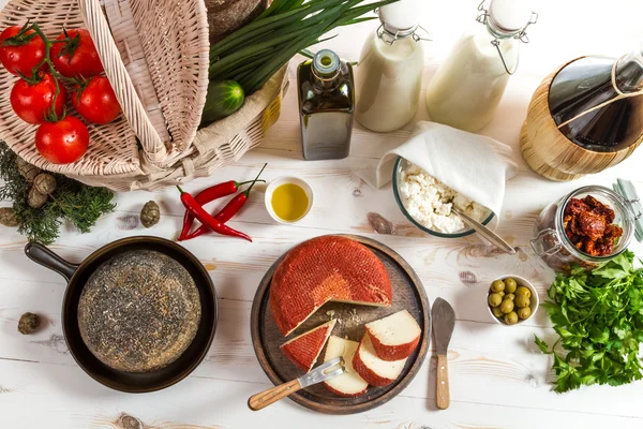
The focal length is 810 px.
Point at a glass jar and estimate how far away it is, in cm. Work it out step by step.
Location: (564, 246)
Edges: (534, 250), (631, 207)
Size in the image = sqrt((631 - 534)^2 + (250 - 207)^2) = 106 px
Actual size: about 14.3 cm
Distance from the camera = focal length * actual size / size in the image = 810 * 14.3 / 106 = 109.3 cm
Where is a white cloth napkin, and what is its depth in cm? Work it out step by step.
Location: (452, 162)
Edges: (358, 171), (517, 171)
Size in the image = 517 - 358 = 159 px
Actual size: about 21.4 cm
Distance from the camera = focal length * actual size / size in the image = 810 * 21.4 / 159 = 109.0 cm
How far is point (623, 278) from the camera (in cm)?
110.1
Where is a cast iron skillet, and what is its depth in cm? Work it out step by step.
Location: (72, 313)
Edges: (25, 247), (205, 356)
Size in the image = sqrt((205 - 25)^2 + (356 - 247)^2) = 210 px
Actual size: about 28.1 cm
Distance from the camera = focal length * actual size / size in the image = 810 * 28.1 / 210 = 108.4 cm
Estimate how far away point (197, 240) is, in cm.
115.2
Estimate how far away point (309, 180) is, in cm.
116.7
